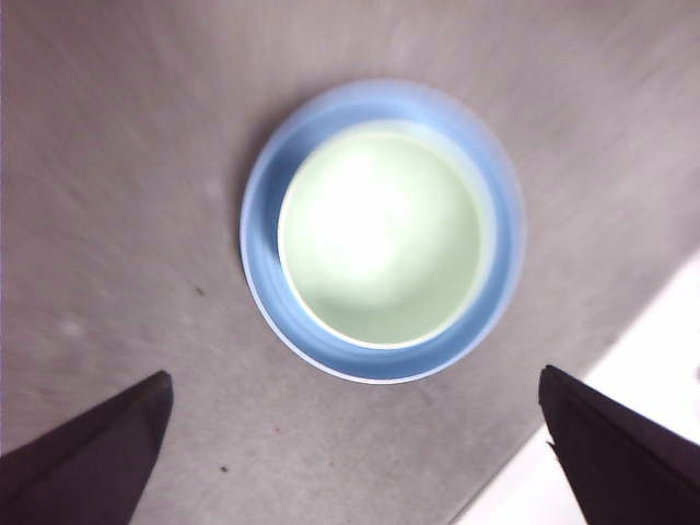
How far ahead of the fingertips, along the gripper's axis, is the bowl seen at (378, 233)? 9.7 inches
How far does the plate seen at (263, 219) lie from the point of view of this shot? 13.3 inches
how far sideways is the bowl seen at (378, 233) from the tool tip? right: 0.6 inches
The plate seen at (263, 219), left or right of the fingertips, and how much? left: 2.6 inches
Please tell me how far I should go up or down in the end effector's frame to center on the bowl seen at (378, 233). down: 1.4 inches
